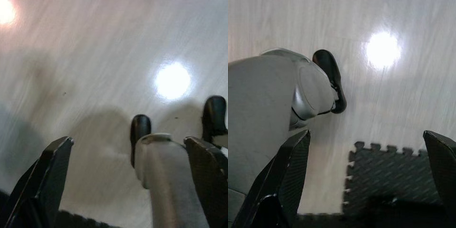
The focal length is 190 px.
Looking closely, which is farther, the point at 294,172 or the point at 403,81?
the point at 403,81

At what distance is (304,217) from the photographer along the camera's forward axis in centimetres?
67.7

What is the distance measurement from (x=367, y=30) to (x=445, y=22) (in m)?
0.22

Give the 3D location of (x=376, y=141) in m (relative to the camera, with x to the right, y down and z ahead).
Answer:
(0.113, 0.090, 0.627)

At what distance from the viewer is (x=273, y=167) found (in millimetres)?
78

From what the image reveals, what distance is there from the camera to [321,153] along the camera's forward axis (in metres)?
0.65

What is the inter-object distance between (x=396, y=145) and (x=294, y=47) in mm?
444

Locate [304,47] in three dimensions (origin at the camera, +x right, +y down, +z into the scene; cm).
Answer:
(-11.0, -19.6, 57.3)

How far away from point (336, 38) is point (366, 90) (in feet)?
0.58

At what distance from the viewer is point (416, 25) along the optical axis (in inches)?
21.02

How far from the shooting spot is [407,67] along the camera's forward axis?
567 millimetres

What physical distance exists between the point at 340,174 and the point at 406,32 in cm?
49.7

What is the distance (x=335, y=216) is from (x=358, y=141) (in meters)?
0.28

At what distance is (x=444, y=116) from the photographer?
1.944 feet

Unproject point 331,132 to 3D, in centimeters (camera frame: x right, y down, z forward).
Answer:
(-3.4, 6.0, 63.2)

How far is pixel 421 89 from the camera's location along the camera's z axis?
0.58m

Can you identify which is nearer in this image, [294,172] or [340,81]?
[294,172]

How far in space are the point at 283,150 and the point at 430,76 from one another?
57.9 cm

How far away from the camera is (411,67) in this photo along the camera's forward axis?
56.6 centimetres

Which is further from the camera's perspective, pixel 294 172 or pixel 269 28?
pixel 269 28

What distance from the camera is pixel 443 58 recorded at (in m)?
0.55
